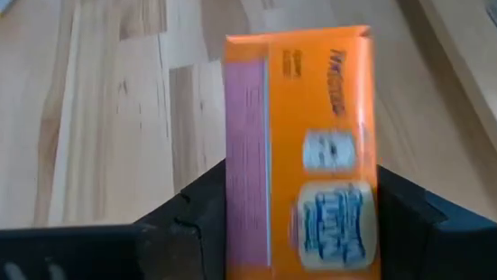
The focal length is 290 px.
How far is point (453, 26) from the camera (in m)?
0.201
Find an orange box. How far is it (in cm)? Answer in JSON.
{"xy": [298, 73], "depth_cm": 7.4}
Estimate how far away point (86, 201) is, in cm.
20.5
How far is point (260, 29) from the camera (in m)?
0.262
